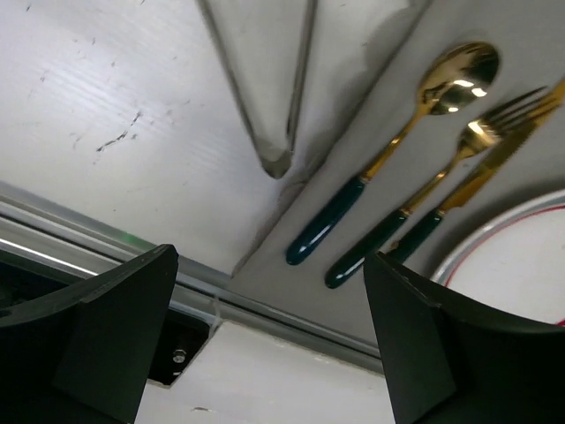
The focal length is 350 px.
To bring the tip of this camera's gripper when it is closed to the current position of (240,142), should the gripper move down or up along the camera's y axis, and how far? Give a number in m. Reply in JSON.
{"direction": "up", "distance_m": 0.063}

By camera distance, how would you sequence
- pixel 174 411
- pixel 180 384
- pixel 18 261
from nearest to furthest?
pixel 18 261 → pixel 180 384 → pixel 174 411

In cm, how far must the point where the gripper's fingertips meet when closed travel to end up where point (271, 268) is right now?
12.2

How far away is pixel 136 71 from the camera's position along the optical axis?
19.6 cm

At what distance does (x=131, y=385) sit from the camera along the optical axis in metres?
0.11

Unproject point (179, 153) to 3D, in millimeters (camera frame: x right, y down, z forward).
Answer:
(-66, -40, 223)

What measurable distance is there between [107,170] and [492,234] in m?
0.28

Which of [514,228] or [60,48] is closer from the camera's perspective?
[60,48]

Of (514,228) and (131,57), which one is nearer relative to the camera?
(131,57)

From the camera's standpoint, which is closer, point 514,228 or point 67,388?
point 67,388

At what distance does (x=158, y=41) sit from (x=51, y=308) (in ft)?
0.52

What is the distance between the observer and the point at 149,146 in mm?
219

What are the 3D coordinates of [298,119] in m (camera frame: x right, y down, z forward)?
(0.010, -0.059, 0.216)

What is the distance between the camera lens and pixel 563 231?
26.4 centimetres

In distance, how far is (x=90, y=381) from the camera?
0.285 feet

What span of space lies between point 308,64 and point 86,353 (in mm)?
178

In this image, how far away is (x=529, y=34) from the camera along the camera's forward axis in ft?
0.63

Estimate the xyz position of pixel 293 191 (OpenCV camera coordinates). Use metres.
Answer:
(0.008, -0.016, 0.239)

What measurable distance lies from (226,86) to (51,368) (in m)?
0.17

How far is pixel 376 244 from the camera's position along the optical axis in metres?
0.26

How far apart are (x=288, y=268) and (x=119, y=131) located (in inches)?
5.96

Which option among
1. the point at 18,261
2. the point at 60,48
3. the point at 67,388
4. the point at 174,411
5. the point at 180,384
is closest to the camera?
the point at 67,388

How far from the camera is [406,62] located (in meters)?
0.20

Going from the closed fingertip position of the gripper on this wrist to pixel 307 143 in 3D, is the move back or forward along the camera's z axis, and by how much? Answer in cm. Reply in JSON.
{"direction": "forward", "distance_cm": 7.4}

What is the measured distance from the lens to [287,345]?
1.077 ft

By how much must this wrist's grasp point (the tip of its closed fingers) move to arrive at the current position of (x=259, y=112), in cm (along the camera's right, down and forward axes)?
(-0.8, -7.9, 6.3)

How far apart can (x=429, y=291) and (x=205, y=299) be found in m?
0.23
